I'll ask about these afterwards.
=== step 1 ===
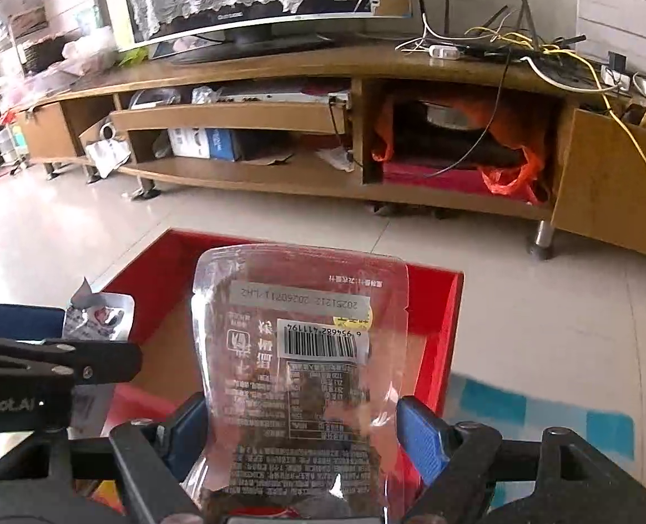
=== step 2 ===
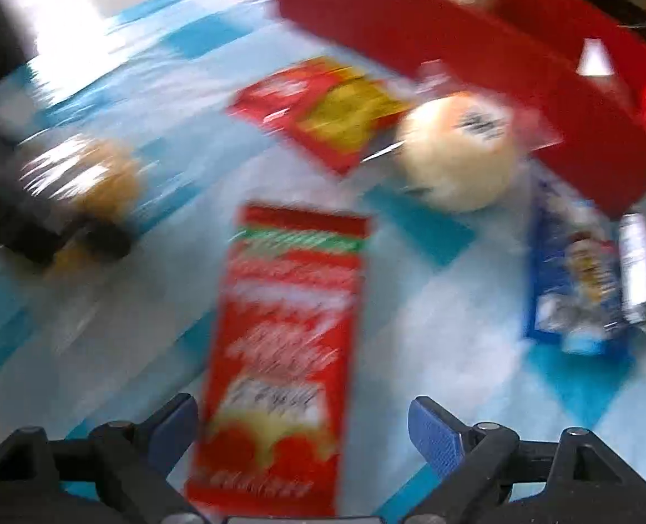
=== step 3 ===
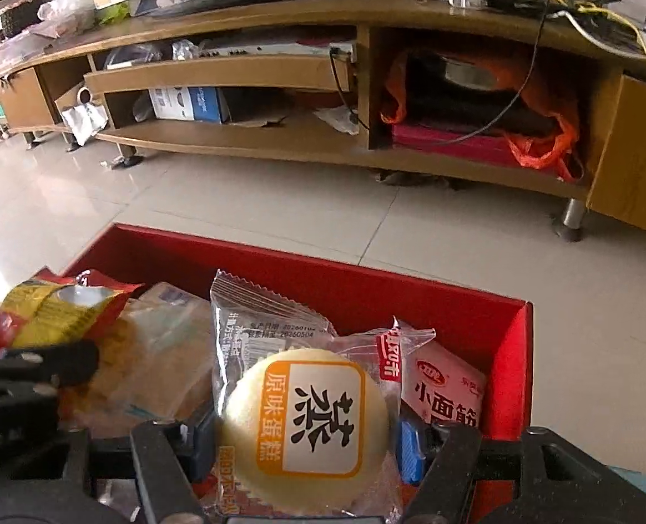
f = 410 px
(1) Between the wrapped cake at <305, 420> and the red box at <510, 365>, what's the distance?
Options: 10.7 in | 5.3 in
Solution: 5.3 in
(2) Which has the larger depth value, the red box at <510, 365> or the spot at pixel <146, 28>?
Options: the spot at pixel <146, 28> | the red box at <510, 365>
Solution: the spot at pixel <146, 28>
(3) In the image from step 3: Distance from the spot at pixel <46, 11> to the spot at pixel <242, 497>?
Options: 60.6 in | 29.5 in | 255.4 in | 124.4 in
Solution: 60.6 in
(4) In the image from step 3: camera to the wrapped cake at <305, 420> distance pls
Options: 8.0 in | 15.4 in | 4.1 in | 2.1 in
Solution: 4.1 in
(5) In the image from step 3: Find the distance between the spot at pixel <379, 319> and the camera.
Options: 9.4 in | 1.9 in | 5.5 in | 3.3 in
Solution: 9.4 in
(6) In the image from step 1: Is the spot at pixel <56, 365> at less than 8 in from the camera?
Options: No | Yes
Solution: Yes
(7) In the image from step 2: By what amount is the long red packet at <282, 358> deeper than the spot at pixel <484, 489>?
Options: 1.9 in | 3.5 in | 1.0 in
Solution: 3.5 in
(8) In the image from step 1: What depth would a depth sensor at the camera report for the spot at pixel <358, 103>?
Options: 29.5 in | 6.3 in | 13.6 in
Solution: 29.5 in
